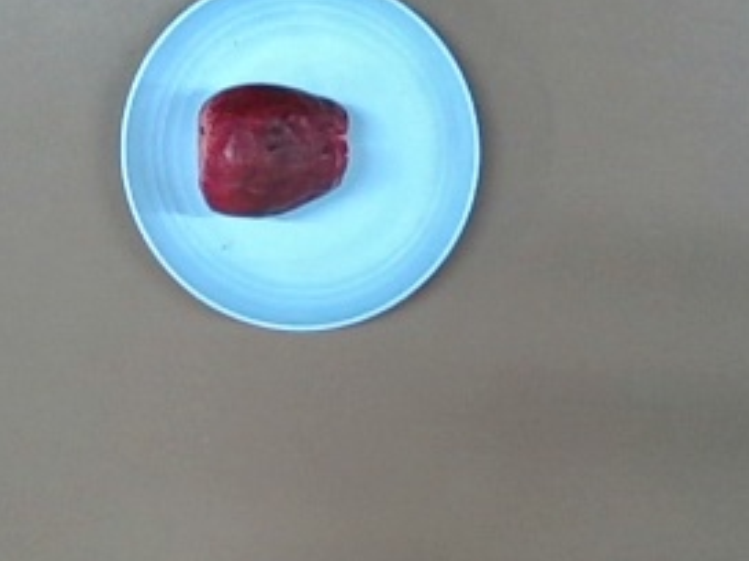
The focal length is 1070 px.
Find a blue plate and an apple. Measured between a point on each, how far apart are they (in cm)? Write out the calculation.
Blue plate: at (397, 215), depth ≈ 61.2 cm
Apple: at (273, 147), depth ≈ 54.9 cm
Difference in the image plane ≈ 7.4 cm
Depth difference = 61.2 - 54.9 = 6.3 cm
Straight-line distance = sqrt(difference in the image plane^2 + depth difference^2) = sqrt(7.4^2 + 6.3^2) = 9.7 cm
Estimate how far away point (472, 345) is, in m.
0.63
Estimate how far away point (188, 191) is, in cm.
61.7
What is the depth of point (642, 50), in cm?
60.2
